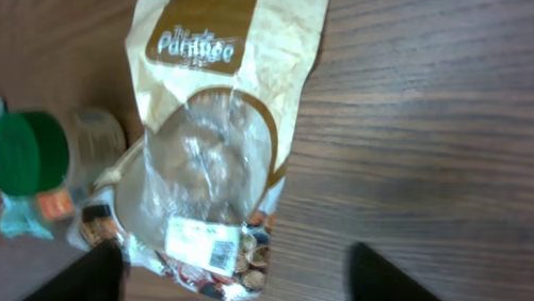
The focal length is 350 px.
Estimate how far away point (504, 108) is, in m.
0.183
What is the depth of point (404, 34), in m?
0.202
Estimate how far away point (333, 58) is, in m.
0.223
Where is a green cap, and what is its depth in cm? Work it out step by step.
Pixel: (27, 138)
Endpoints: (28, 111), (28, 194)
Size in pixels = 194 − 111 = 83 px
Physical size ≈ 5.9 cm
Depth = focal length × physical size / size in pixels = 350 × 5.9 / 83 = 24.9 cm
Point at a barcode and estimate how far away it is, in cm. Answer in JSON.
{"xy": [223, 247], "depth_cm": 23.6}
